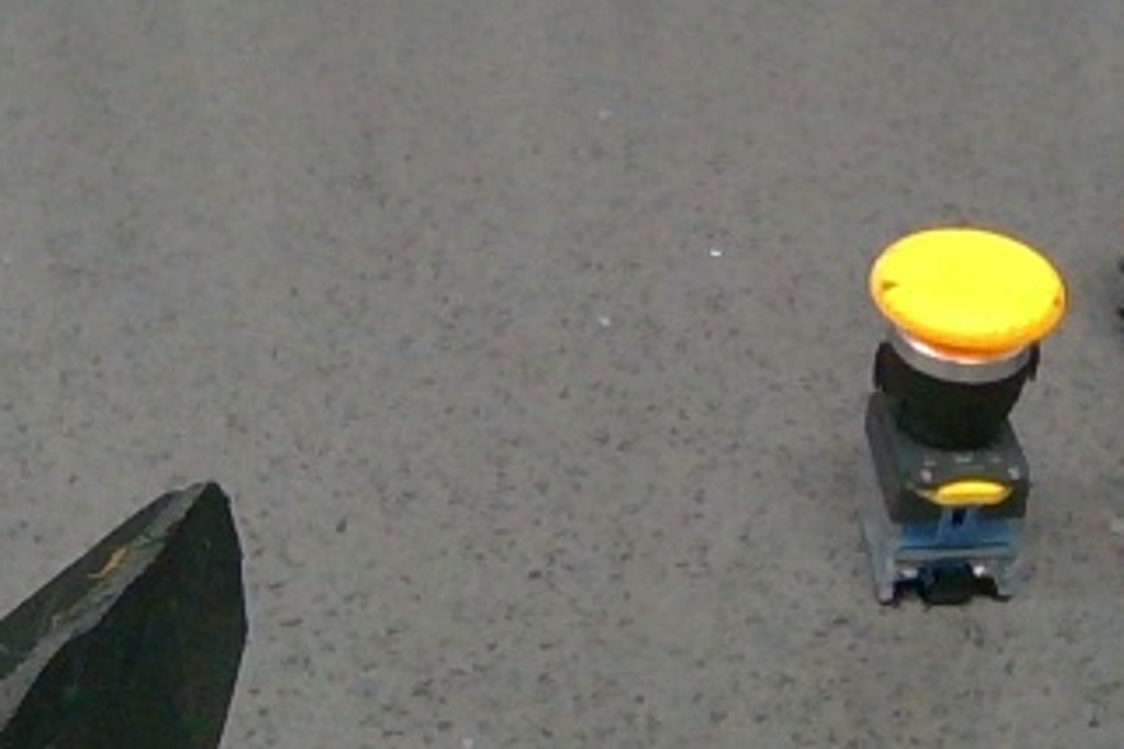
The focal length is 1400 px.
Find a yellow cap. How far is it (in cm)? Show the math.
Pixel: (954, 288)
Edge pixels: (873, 292), (1062, 292)
Apparent size = 1062 − 873 = 189 px
Actual size ≈ 3.8 cm
Distance = focal length × actual size / apparent size = 1400 × 3.8 / 189 = 28.1 cm
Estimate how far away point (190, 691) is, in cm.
9.0
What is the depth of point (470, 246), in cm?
43.9
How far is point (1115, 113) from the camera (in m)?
0.53
